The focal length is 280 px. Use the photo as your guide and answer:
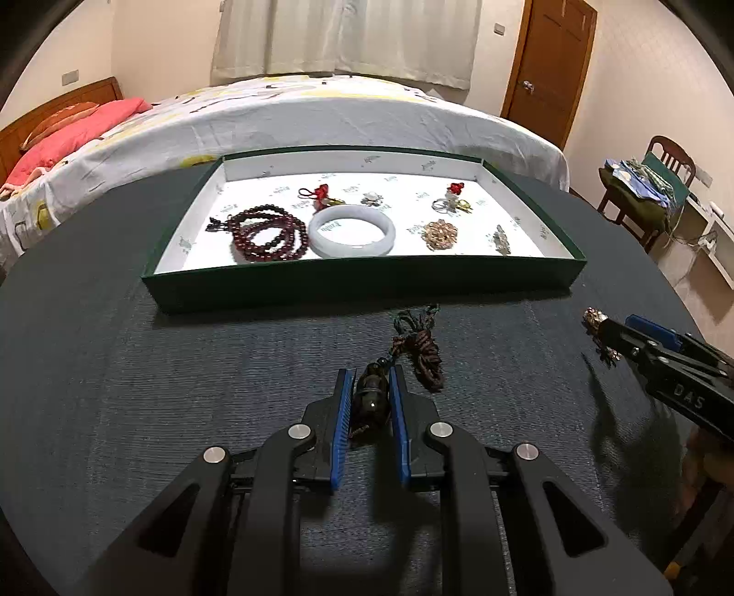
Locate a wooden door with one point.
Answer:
(545, 68)

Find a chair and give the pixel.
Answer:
(641, 210)

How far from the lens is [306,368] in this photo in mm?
142

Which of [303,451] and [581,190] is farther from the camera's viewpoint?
[581,190]

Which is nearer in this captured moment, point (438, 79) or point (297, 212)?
point (297, 212)

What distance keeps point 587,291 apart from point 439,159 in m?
0.233

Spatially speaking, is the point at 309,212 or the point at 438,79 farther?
the point at 438,79

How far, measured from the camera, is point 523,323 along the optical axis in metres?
0.178

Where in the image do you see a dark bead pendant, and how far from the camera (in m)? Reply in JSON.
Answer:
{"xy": [373, 398], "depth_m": 0.110}

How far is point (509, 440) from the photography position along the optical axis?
0.402ft

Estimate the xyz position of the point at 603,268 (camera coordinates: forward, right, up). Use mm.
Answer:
(255, 285, 47)

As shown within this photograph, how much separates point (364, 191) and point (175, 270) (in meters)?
0.196

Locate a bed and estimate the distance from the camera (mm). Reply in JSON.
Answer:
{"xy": [298, 114], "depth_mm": 401}

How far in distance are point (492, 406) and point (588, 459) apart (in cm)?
7.8

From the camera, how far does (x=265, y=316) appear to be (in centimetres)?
16.1

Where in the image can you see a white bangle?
(352, 230)

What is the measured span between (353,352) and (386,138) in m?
0.447

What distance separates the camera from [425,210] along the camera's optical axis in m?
0.262

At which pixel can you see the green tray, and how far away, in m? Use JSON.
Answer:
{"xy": [367, 284], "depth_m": 0.163}

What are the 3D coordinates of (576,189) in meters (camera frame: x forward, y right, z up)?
(1.903, 1.892, 1.081)

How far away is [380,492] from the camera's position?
10.4cm

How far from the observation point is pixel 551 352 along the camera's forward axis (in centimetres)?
16.3

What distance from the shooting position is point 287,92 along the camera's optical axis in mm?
522
